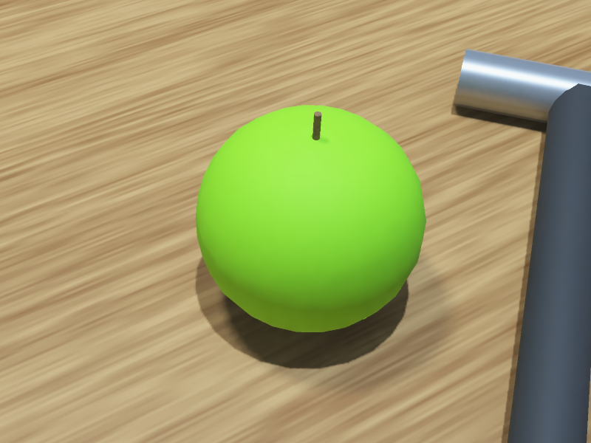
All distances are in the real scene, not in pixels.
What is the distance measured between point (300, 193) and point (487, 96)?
0.164 meters

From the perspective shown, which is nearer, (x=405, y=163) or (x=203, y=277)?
(x=405, y=163)

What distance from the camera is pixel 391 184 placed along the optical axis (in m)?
0.305

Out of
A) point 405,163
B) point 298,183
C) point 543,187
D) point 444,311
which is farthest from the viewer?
point 543,187

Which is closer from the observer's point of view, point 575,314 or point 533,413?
point 533,413

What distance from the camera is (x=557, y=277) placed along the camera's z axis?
1.100ft

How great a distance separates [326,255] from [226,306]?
0.071m

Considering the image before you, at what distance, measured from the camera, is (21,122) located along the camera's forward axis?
42.3cm

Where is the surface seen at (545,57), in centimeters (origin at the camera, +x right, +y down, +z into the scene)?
(12.8, -8.4, 47.4)

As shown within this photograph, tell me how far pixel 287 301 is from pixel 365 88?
17.6 centimetres

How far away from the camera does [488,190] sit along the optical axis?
402 millimetres

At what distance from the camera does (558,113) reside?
0.408 m

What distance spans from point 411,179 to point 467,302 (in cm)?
6.8

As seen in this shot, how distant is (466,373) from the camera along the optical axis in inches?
13.17

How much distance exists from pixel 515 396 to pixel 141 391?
12.8 cm

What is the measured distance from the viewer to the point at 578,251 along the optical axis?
34.4cm

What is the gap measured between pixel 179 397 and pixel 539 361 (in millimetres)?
124

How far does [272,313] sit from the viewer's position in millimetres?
312

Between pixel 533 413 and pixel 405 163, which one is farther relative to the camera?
pixel 405 163

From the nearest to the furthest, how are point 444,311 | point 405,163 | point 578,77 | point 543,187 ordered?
point 405,163 < point 444,311 < point 543,187 < point 578,77

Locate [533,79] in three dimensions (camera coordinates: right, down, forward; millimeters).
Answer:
(108, -64, 419)

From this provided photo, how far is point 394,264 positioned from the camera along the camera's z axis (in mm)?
307

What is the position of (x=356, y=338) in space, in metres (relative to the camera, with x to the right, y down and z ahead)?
(0.023, 0.043, 0.344)
